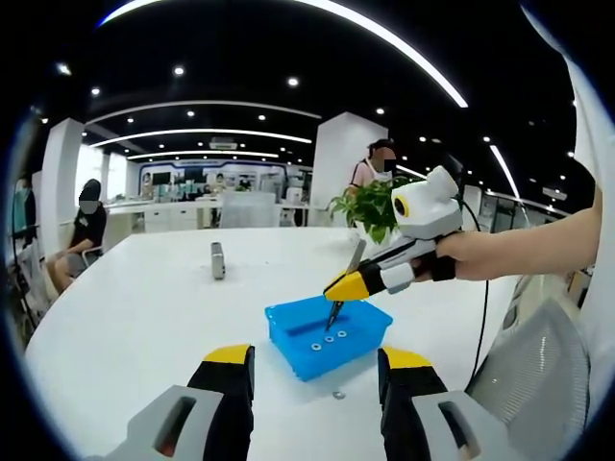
(1) Can you tell how far the shallow blue plastic container at (285, 322) is from the camera? Roughly is fine.
Solution: 309 millimetres
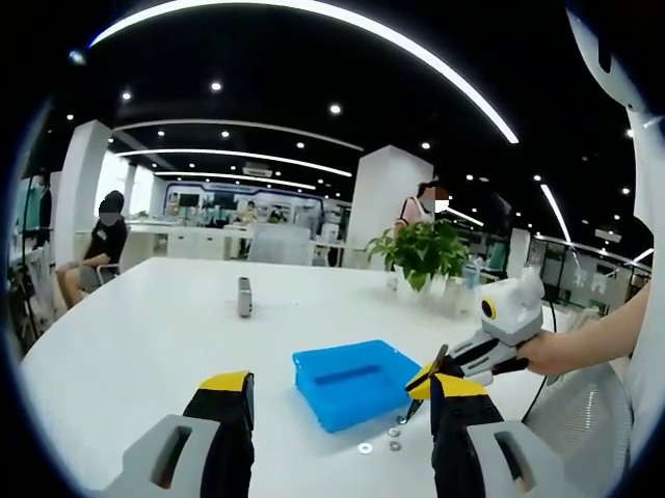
(2) Can you tell how far the white pillar at (389, 202) is from the camera? Roughly is fine.
Solution: 3171 millimetres
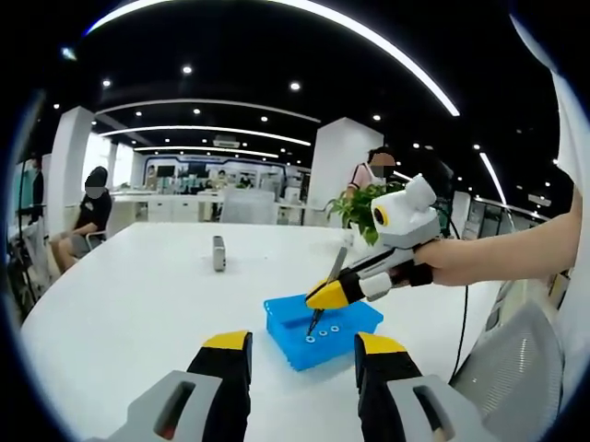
(3) Can you tell how far the spot at pixel (327, 288) is from the camera? Roughly is fine.
Solution: 209 millimetres
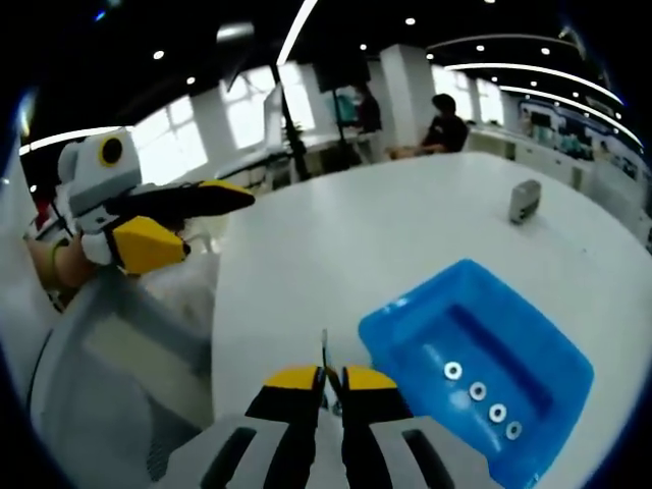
(4) Can you tell how far the spot at pixel (220, 152) is from the camera? Roughly is fine.
Solution: 3325 millimetres
